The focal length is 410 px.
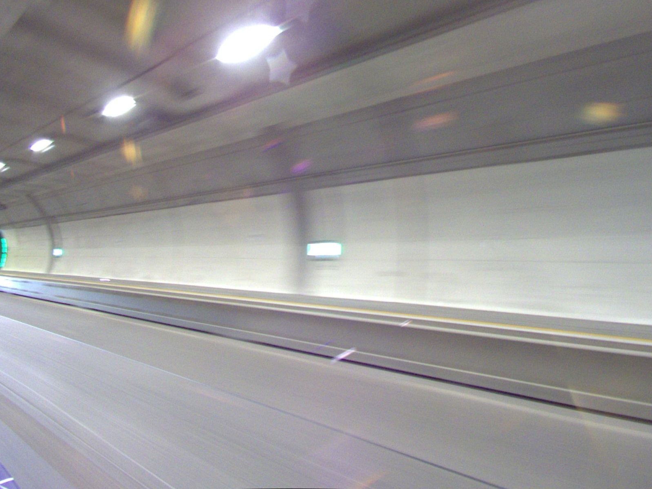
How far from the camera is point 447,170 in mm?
9200

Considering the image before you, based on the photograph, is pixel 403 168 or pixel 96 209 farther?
pixel 96 209

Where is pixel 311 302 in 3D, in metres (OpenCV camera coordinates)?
(-0.40, 1.51, 10.81)

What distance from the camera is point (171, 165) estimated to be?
14.1 m

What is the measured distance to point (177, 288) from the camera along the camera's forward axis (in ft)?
49.8

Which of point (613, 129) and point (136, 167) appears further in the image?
point (136, 167)

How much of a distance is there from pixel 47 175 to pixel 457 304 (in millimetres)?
16675

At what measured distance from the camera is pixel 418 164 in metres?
9.49

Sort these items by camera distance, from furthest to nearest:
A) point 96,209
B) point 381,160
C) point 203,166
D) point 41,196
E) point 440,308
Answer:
point 41,196
point 96,209
point 203,166
point 381,160
point 440,308

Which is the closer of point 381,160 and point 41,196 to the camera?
point 381,160

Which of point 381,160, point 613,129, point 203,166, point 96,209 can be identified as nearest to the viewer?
point 613,129

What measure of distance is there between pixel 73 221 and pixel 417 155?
19635mm

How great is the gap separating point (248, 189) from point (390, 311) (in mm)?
6186

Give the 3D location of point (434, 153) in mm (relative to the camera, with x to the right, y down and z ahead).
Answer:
(2385, -1947, 9204)

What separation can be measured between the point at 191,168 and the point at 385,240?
738 centimetres

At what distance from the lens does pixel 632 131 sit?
728cm

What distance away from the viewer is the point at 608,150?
756 centimetres

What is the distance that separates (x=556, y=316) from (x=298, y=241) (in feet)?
21.9

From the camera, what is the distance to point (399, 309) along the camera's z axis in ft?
30.6

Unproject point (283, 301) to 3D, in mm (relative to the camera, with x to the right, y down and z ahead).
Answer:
(-1176, 1498, 11001)

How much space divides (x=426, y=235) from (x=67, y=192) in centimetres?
1849

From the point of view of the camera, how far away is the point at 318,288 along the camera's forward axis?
1141 cm

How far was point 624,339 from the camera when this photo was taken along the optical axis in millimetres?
6649
